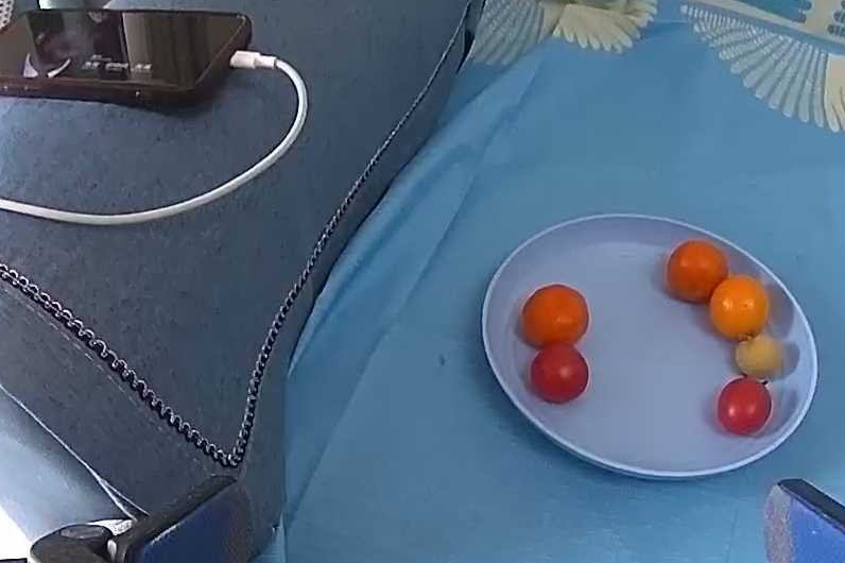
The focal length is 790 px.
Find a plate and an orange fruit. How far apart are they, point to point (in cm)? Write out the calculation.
Plate: pixel (643, 416), depth ≈ 42.5 cm
Orange fruit: pixel (555, 316), depth ≈ 44.1 cm
Offset across the image ≈ 7.3 cm
Depth offset = 44.1 - 42.5 = 1.6 cm
Total distance = √(offset across the image² + depth offset²) = √(7.3² + 1.6²) = 7.5 cm
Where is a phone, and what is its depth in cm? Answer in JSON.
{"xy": [101, 56], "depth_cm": 35.1}
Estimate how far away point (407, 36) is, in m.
0.54
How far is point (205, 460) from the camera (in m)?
0.32
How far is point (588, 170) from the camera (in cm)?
57.2
